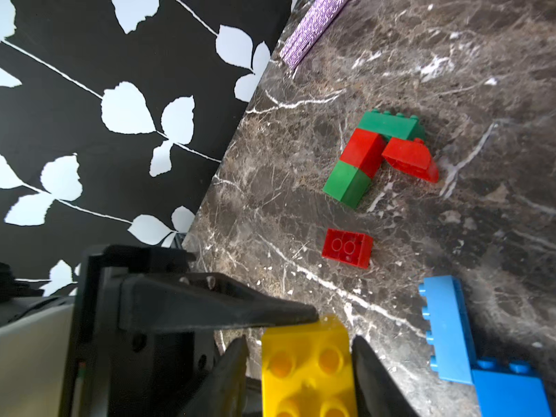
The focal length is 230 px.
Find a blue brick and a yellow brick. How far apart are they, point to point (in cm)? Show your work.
Blue brick: pixel (451, 339), depth ≈ 16.1 cm
Yellow brick: pixel (308, 368), depth ≈ 8.0 cm
Offset across the image ≈ 10.8 cm
Depth offset = 16.1 - 8.0 = 8.1 cm
Straight-line distance = √(offset across the image² + depth offset²) = √(10.8² + 8.1²) = 13.5 cm
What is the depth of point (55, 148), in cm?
45.5
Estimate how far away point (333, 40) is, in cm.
39.1
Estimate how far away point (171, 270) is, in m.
0.143
